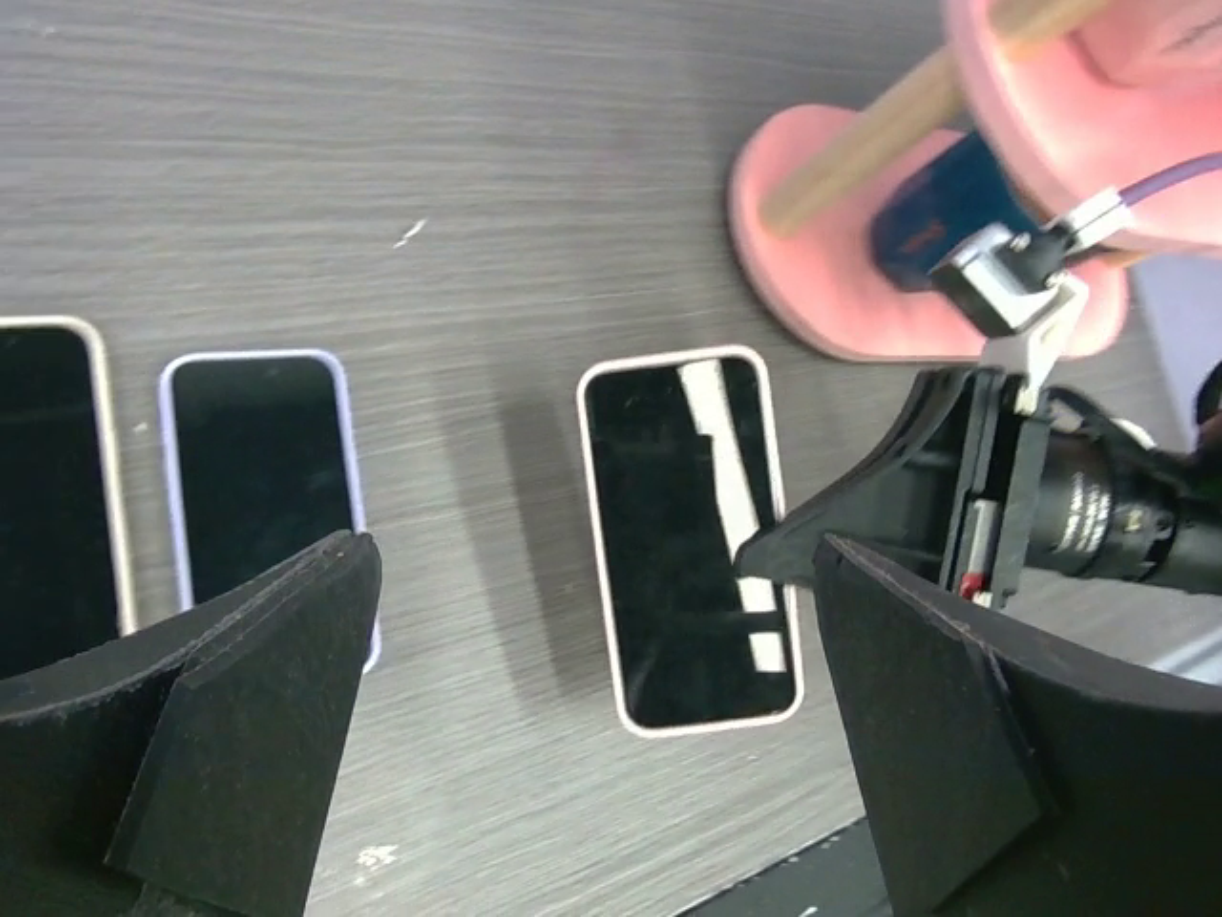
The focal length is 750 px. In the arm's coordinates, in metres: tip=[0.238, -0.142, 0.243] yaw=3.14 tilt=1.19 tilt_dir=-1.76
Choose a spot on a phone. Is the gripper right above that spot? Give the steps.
Phone: at (676, 425)
Going straight down, the gripper lands at: (392, 619)
Offset right in the image: about 0.097 m
Offset up in the image: about 0.079 m
Image right, in the arm's axes = (cos(yaw), sin(yaw)) = (cos(3.14), sin(3.14)) = (-1.000, 0.002)
Image up, in the arm's axes = (-sin(yaw), cos(yaw)) = (-0.002, -1.000)
Move = offset right * image right + offset up * image up = 0.097 * (-1.000, 0.002) + 0.079 * (-0.002, -1.000) = (-0.097, -0.079) m
Goal = tip + move = (0.238, -0.142) + (-0.097, -0.079) = (0.141, -0.221) m
Distance to move = sqrt((-0.097)^2 + (-0.079)^2) = 0.125 m
Lined up (within 0.02 m)? 0.125 >= 0.02, so no
